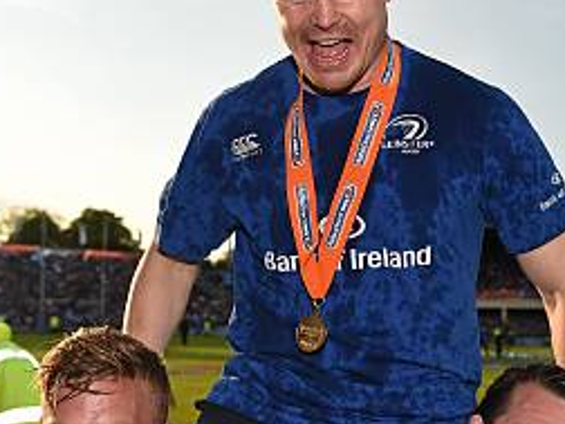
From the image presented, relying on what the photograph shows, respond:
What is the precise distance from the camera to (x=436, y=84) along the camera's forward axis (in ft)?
10.6

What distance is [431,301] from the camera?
2.96 metres

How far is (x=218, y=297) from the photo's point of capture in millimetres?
78272

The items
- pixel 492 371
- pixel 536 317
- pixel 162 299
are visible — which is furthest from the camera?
pixel 536 317

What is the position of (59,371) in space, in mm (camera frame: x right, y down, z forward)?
(-746, 535, 3275)

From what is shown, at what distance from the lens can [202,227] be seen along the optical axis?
3472mm

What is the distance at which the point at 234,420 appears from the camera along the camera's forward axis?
3101mm

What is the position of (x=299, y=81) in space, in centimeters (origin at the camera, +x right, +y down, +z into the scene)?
(6, -44, 336)

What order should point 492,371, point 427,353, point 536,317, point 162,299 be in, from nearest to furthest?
1. point 427,353
2. point 162,299
3. point 492,371
4. point 536,317

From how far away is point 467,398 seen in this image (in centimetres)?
306

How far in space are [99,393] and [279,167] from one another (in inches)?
37.4

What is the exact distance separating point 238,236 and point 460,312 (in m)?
0.86

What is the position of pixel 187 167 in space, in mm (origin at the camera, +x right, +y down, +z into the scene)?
(-332, -154, 3481)

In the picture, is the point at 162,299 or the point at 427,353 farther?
the point at 162,299

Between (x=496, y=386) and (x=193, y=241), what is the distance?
1.21m

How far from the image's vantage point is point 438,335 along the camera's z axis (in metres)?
2.96

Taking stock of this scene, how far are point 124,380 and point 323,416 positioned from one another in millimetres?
711

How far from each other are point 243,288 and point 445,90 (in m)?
0.95

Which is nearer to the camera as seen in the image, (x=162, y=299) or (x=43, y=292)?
(x=162, y=299)

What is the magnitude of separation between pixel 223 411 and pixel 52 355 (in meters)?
0.65

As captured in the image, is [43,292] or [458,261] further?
[43,292]

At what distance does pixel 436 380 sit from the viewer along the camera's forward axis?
2.98 meters

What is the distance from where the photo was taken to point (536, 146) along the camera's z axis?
10.3 feet
